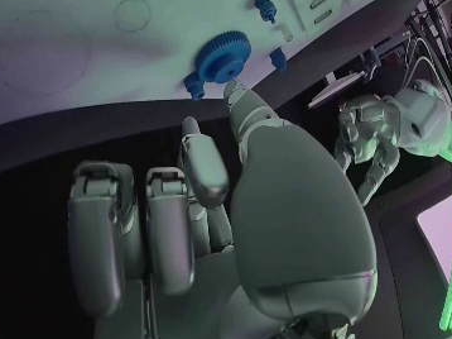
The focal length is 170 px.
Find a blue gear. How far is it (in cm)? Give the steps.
Location: (222, 57)
Opposite edges: (202, 80), (246, 36)
Apparent span = √((246 - 202)² + (80 - 36)²) = 62 px
True span ≈ 5.7 cm
Distance = focal length · true span / apparent span = 170 · 5.7 / 62 = 15.6 cm
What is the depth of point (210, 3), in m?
0.102
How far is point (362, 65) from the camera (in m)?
1.176
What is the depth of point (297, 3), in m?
0.129
